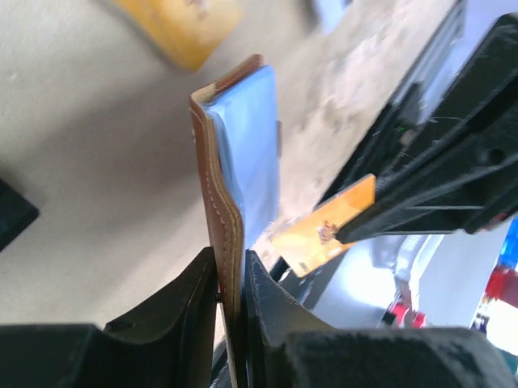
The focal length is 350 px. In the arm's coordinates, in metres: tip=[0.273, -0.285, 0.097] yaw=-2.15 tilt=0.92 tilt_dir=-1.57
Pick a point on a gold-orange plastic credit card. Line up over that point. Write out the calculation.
Gold-orange plastic credit card: pixel (186, 26)
Where the gripper would land: (118, 197)
Gap right in the picture ≈ 0.045 m
Gap up in the picture ≈ 0.093 m
Picture right, in the arm's axes = (cos(yaw), sin(yaw)) = (cos(-2.15), sin(-2.15)) = (-0.547, -0.837)
Picture up, in the arm's axes = (-sin(yaw), cos(yaw)) = (0.837, -0.547)
Move = gap right × picture right + gap up × picture up = 0.045 × (-0.547, -0.837) + 0.093 × (0.837, -0.547) = (0.053, -0.089) m
New position = tip + move = (0.273, -0.285) + (0.053, -0.089) = (0.326, -0.374) m
Distance to move = √(0.053² + (-0.089)²) = 0.104 m
Lined up to begin with (within 0.02 m)? 0.104 ≥ 0.02, so no
